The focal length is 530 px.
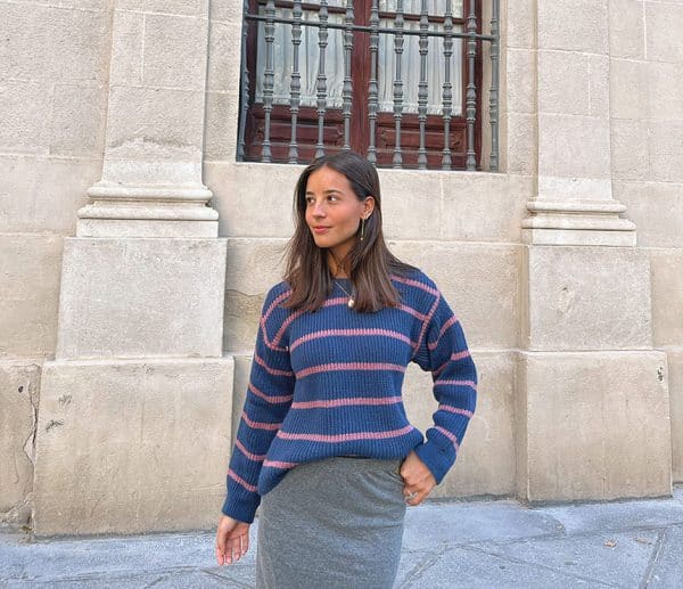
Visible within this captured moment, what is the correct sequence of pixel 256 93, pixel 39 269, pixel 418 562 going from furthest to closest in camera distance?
pixel 256 93 > pixel 39 269 > pixel 418 562

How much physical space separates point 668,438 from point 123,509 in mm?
3880

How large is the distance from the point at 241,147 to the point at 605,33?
10.2 ft

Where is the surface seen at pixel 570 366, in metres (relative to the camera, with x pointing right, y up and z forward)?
(1.68, -0.53, 3.89)

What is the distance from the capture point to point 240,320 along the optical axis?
12.3 feet

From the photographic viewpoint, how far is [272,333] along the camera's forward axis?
1599mm

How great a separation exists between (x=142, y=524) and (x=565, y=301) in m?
3.30

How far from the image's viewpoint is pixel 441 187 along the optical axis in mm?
4086

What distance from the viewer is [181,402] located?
337 centimetres

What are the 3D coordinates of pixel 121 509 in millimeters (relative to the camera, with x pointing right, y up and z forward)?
(-1356, -1325, 3260)

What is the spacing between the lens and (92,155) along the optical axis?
3.73m

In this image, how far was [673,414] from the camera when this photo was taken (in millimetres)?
4297

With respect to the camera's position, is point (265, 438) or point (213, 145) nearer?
point (265, 438)

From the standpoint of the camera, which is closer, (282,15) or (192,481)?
(192,481)

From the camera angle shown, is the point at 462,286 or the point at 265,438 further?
the point at 462,286

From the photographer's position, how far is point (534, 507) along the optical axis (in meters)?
3.77

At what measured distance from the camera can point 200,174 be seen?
3.72 m

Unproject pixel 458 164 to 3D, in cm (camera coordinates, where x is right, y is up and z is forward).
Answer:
(102, 114, 464)

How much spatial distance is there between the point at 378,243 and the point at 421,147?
296cm

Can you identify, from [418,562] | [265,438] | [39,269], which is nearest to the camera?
[265,438]

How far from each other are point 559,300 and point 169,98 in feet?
10.5

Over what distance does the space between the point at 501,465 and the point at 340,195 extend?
3076 millimetres

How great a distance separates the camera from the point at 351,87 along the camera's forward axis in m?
4.32
